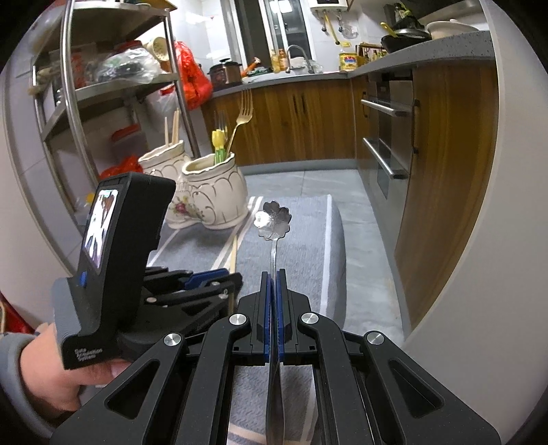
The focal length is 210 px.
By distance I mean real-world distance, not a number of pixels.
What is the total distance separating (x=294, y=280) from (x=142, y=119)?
4.021 feet

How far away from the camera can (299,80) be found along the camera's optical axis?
4.106 feet

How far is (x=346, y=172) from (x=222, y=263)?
156.9 cm

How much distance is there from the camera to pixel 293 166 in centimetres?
171.2

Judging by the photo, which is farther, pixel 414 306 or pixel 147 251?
pixel 414 306

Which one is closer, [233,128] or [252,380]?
[252,380]

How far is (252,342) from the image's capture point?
0.069 metres

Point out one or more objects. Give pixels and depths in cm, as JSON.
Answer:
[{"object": "flower-bowled steel spoon", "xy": [273, 219], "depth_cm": 14.8}]

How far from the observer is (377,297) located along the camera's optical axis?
69.8 cm

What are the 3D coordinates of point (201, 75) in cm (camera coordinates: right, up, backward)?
(-53.3, 110.1, -117.6)

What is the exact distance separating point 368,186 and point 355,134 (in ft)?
1.699

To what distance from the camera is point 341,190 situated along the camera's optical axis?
137.3 cm

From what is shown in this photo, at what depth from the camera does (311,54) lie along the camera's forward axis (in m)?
1.536

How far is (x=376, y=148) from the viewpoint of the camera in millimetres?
858

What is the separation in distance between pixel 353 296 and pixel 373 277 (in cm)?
12.7

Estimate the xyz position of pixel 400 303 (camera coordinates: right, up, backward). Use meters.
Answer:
(0.441, -0.271, -0.610)

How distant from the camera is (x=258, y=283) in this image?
0.216m

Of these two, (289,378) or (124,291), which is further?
(289,378)
